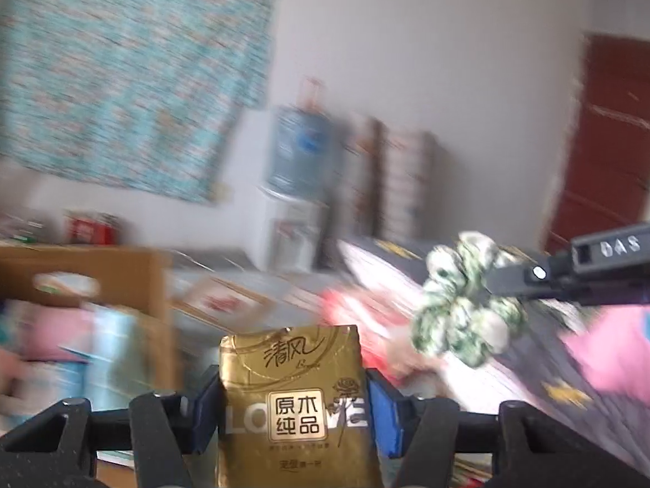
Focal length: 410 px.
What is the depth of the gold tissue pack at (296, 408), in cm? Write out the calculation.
Actual size: about 4.4 cm
Opposite edges: (225, 407), (367, 410)
Size in the image = sqrt((367 - 225)^2 + (410 - 407)^2) = 142 px
Depth = focal length * actual size / size in the image = 410 * 4.4 / 142 = 12.7 cm
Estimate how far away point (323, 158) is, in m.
1.80
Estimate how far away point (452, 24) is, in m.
1.84
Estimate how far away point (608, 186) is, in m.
2.09
